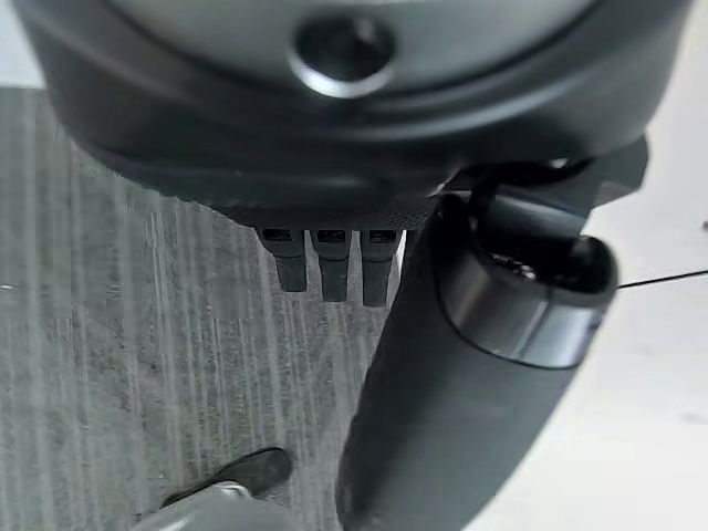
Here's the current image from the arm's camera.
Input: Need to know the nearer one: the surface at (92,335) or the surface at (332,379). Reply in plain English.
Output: The surface at (92,335) is nearer the lens.
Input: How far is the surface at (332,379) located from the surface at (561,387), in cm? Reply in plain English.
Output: I get 56.3 centimeters.
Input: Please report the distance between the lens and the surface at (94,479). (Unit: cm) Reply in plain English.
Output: I'd estimate 44.8 centimeters.
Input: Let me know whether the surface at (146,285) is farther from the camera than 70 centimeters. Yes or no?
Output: no
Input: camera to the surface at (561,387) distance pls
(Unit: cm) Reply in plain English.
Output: That's 6.4 centimeters.
